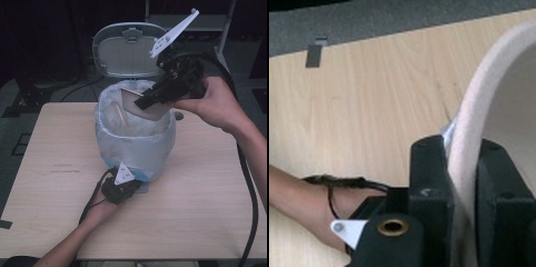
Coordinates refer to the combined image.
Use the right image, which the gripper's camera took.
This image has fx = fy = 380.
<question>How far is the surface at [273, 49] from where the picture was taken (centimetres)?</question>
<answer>Roughly 142.2 cm.</answer>
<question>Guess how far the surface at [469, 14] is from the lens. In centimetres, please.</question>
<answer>Roughly 143.4 cm.</answer>
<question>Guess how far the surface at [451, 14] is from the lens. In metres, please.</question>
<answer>Roughly 1.438 m.</answer>
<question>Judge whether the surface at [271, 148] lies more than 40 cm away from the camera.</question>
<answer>Yes.</answer>
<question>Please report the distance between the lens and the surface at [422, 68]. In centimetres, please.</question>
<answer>Roughly 56.6 cm.</answer>
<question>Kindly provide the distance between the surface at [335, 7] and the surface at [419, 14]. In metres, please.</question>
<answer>Roughly 0.328 m.</answer>
